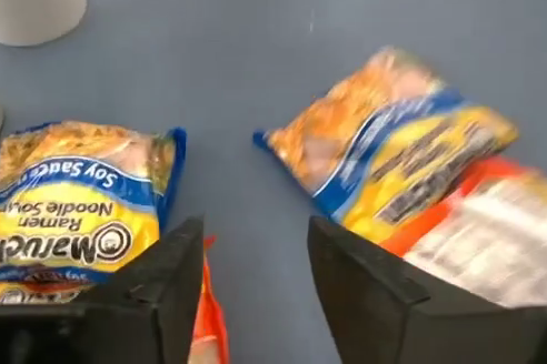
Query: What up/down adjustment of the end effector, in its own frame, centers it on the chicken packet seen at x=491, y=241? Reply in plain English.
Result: That's 46 mm down, gripper frame.
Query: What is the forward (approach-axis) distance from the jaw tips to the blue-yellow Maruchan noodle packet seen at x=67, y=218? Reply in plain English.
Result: The blue-yellow Maruchan noodle packet seen at x=67, y=218: 88 mm.
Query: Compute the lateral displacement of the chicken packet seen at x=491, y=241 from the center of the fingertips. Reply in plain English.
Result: That's 132 mm to the right.
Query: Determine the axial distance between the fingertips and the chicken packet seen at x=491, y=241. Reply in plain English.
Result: Close to 68 mm.
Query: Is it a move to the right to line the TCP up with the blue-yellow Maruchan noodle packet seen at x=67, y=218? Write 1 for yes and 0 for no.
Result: 0
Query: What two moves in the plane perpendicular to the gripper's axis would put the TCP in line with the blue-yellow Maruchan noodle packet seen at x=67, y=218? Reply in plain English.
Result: The in-plane displacement from the gripper axis to the blue-yellow Maruchan noodle packet seen at x=67, y=218 amounts to 101 mm to the left and 43 mm down.
